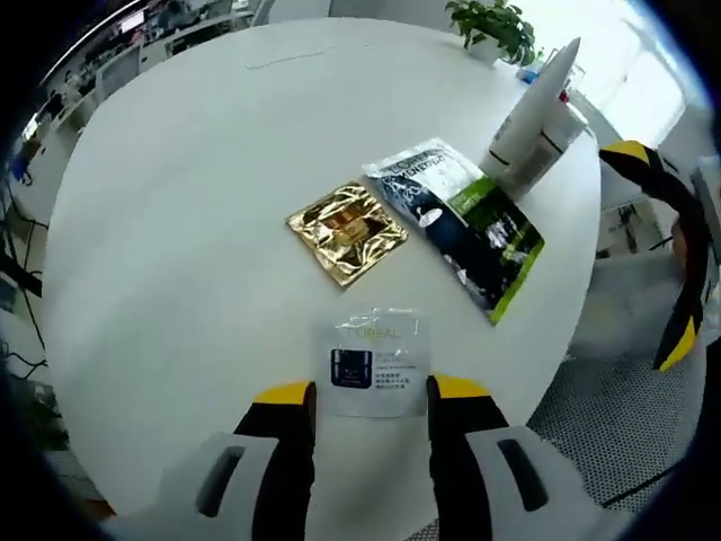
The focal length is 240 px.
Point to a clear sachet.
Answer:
[372, 362]

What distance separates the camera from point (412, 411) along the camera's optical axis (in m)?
0.13

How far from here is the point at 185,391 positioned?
0.10 meters

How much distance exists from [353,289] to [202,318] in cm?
10.0

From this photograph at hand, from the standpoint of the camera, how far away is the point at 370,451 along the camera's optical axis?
0.368 ft

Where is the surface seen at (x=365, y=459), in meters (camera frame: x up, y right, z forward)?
(-0.113, -0.001, 0.110)

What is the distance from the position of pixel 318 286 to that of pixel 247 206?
82 mm

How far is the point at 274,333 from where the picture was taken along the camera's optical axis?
0.13 metres

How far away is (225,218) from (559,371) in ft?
1.01

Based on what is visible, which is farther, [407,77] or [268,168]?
[407,77]

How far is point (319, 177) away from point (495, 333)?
18.0cm

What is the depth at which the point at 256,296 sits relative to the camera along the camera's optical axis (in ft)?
0.44

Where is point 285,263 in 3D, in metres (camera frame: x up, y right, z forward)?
(0.004, -0.052, 0.146)

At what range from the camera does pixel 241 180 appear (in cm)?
16.4

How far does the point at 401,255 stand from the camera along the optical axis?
16.3cm

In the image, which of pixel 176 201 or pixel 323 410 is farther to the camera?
pixel 176 201

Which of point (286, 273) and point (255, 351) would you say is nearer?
point (255, 351)

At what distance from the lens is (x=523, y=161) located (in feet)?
0.56
